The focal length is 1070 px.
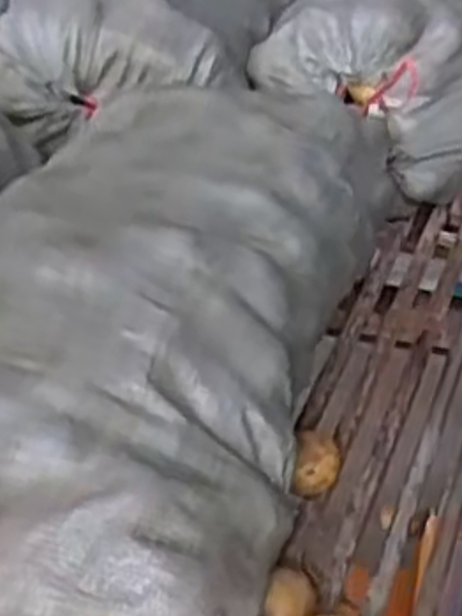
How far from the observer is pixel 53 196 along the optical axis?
916 mm

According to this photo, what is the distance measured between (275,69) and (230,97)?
232 mm

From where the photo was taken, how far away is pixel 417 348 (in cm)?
116.3

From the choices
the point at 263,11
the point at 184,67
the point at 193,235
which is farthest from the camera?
the point at 263,11

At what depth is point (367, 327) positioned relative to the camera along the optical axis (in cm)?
117.9

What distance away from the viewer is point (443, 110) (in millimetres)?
1265

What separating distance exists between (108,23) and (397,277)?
0.479m

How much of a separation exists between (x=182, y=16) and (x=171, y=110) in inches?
9.56

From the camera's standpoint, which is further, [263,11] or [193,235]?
[263,11]

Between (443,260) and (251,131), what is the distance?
380 mm

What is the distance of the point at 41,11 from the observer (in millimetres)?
1327

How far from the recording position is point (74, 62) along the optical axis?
1292 millimetres

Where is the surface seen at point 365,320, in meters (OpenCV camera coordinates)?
(0.150, 0.013, 1.177)

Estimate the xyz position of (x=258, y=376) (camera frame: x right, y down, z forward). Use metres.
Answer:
(0.022, 0.053, 0.829)

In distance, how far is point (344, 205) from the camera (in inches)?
40.11

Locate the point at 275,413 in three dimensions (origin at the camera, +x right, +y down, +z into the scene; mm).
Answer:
(35, 81, 820)

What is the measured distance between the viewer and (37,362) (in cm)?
77.3

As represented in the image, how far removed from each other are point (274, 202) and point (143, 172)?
0.122 metres

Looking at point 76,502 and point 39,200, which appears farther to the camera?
point 39,200

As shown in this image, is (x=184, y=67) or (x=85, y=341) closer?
(x=85, y=341)

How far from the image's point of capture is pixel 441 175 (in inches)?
50.79

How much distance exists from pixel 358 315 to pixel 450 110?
284mm

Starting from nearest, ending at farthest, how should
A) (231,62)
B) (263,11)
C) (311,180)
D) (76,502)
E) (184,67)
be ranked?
(76,502)
(311,180)
(184,67)
(231,62)
(263,11)
